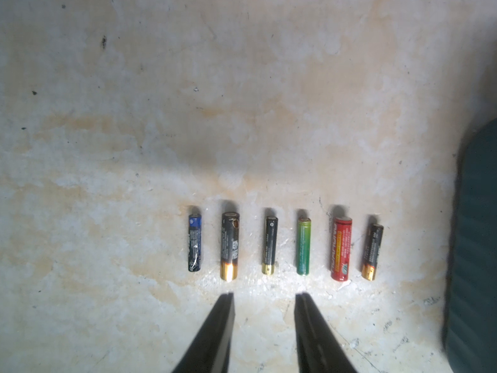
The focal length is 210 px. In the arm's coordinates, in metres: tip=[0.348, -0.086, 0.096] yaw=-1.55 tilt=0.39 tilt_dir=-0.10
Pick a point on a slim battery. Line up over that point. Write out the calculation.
Slim battery: pixel (270, 221)
Spot straight below the gripper: (265, 243)
Gap right in the picture ≈ 0.003 m
Gap up in the picture ≈ 0.017 m
Picture right, in the arm's axes = (cos(yaw), sin(yaw)) = (cos(-1.55), sin(-1.55)) = (0.021, -1.000)
Picture up, in the arm's axes = (-sin(yaw), cos(yaw)) = (1.000, 0.021)
Move = gap right * picture right + gap up * picture up = 0.003 * (0.021, -1.000) + 0.017 * (1.000, 0.021) = (0.017, -0.003) m
Target = tip + move = (0.348, -0.086) + (0.017, -0.003) = (0.365, -0.089) m
Length of the move = sqrt(0.017^2 + (-0.003)^2) = 0.017 m
Already lined up (within 0.02 m)? 0.017 < 0.02, so yes
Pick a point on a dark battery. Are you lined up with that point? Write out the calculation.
Dark battery: pixel (193, 218)
Spot straight below the gripper: (265, 243)
Gap right in the picture ≈ -0.055 m
Gap up in the picture ≈ 0.020 m
Picture right, in the arm's axes = (cos(yaw), sin(yaw)) = (cos(-1.55), sin(-1.55)) = (0.021, -1.000)
Picture up, in the arm's axes = (-sin(yaw), cos(yaw)) = (1.000, 0.021)
Move = gap right * picture right + gap up * picture up = -0.055 * (0.021, -1.000) + 0.020 * (1.000, 0.021) = (0.019, 0.055) m
Target = tip + move = (0.348, -0.086) + (0.019, 0.055) = (0.367, -0.031) m
Length of the move = sqrt(0.019^2 + 0.055^2) = 0.058 m
Lined up (within 0.02 m)? 0.058 >= 0.02, so no
